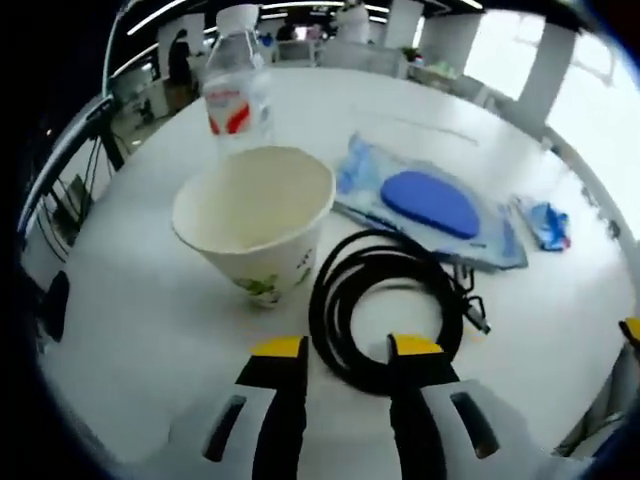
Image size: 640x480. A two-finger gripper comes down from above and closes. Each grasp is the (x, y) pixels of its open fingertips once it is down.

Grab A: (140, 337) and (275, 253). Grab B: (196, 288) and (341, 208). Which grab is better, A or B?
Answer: B

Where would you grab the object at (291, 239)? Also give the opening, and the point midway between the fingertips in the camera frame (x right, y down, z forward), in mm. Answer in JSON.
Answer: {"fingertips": [[185, 254], [337, 205]], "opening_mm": 90, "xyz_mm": [-42, -10, 105]}

